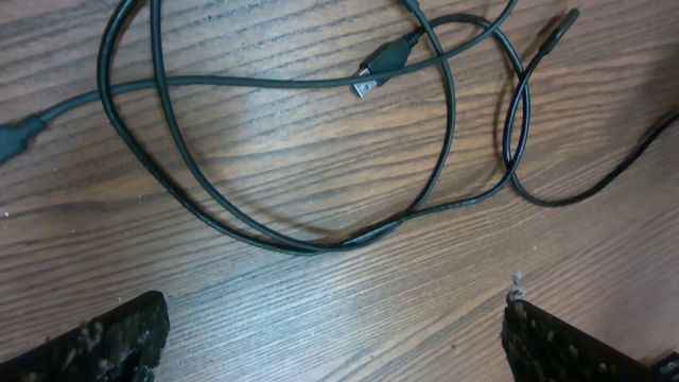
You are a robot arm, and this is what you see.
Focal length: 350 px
The remaining forward travel before the fingers are even with the thin black plug located at column 17, row 133 is 8 centimetres.
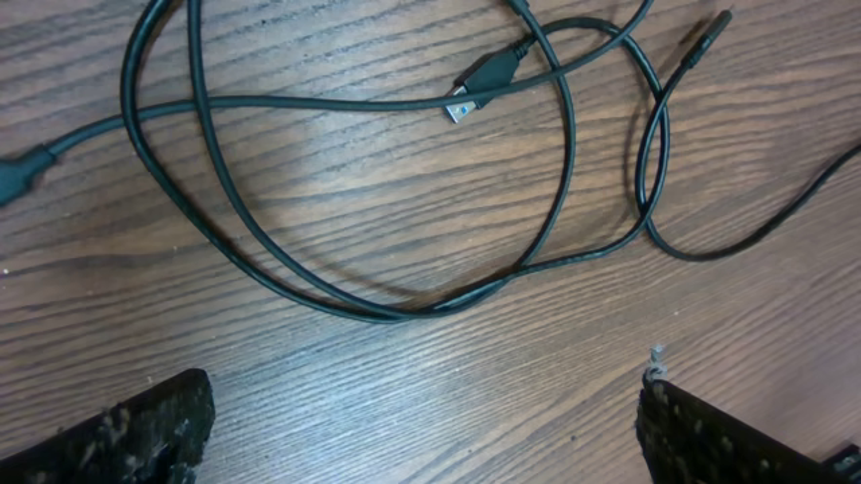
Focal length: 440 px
The remaining forward travel before the fingers are even with the thin black plug located at column 22, row 168 is 8 centimetres.
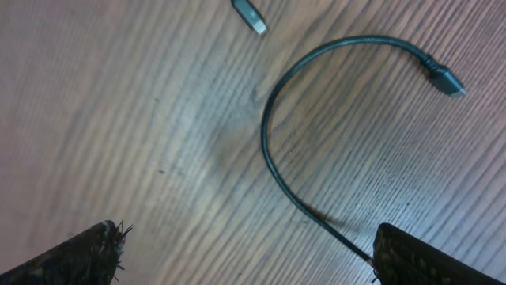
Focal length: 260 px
The remaining forward travel before the fingers are even with the thin black plug located at column 250, row 15 is 12 centimetres.
